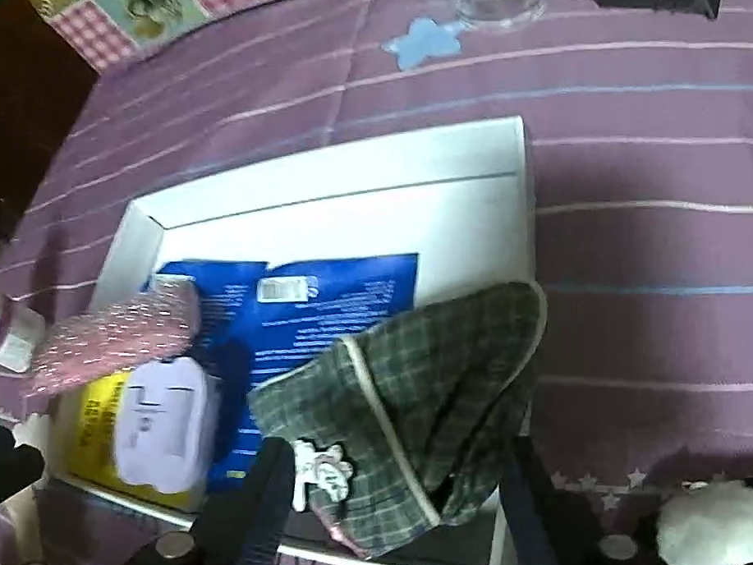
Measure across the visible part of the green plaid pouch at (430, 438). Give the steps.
Actual span ≈ 7.2 cm
Edge pixels: (384, 321), (463, 521)
Span in the image = √((463 − 384)² + (521 − 321)²) = 215 px
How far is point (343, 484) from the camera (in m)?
0.166
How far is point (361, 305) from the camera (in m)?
0.246
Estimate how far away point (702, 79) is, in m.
0.229
